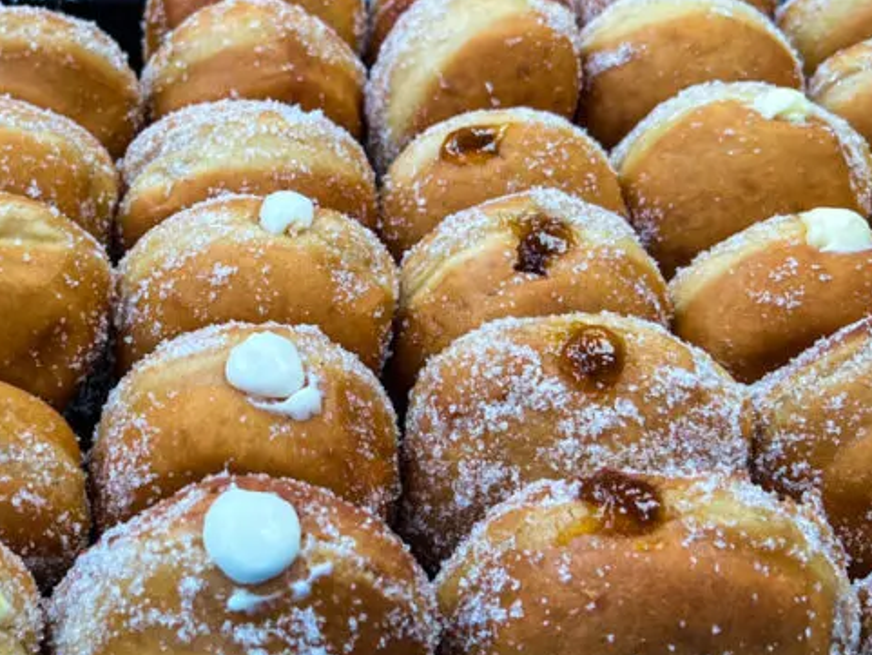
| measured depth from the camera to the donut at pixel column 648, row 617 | 39.5 centimeters |
